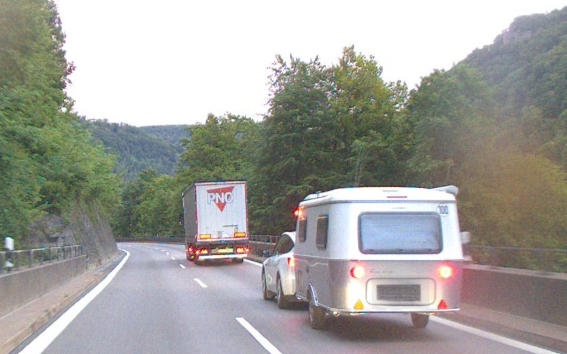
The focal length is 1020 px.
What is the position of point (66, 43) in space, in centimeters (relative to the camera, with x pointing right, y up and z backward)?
(-1667, 986, -7823)

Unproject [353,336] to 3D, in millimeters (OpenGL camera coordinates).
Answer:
(996, -2168, -14649)

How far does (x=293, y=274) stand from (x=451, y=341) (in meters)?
6.06

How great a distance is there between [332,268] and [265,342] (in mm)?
1535

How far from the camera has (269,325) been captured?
58.2 feet

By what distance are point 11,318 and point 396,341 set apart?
6869 millimetres

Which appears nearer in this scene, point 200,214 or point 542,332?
point 542,332

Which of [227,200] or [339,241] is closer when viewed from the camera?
[339,241]

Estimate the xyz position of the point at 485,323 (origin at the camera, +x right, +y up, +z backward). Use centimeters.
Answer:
(338, -236, -1752)

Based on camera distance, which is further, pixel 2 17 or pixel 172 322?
pixel 2 17

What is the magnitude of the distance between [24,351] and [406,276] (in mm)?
5399

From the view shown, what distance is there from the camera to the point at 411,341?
1484cm

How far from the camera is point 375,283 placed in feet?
47.6

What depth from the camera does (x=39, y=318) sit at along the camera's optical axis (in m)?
17.6

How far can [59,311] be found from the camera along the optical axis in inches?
816

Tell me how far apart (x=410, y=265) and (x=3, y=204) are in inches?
921

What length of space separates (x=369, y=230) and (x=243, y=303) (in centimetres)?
918

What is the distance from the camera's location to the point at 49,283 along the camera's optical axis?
25.8m

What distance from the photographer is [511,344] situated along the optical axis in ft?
47.7

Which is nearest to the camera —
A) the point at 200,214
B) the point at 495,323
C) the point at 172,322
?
the point at 495,323

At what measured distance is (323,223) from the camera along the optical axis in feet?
53.7

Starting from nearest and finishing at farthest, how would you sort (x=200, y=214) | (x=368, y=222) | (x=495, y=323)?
1. (x=368, y=222)
2. (x=495, y=323)
3. (x=200, y=214)

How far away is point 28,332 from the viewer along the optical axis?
604 inches
